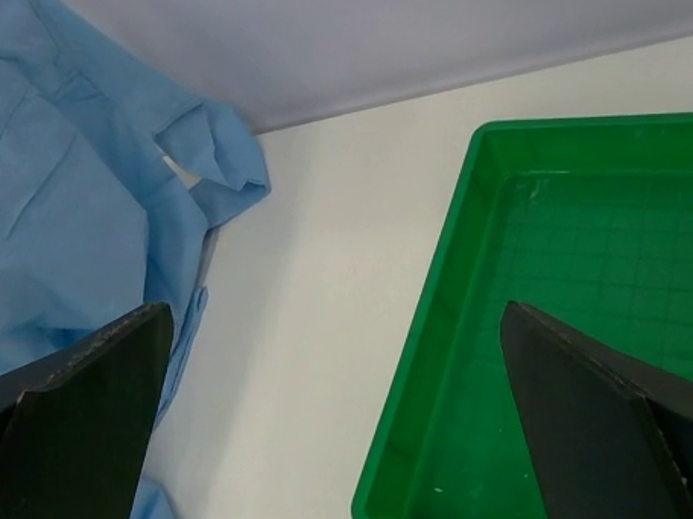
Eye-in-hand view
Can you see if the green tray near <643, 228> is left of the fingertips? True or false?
False.
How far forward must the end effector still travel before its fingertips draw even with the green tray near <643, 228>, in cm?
About 24.0 cm.
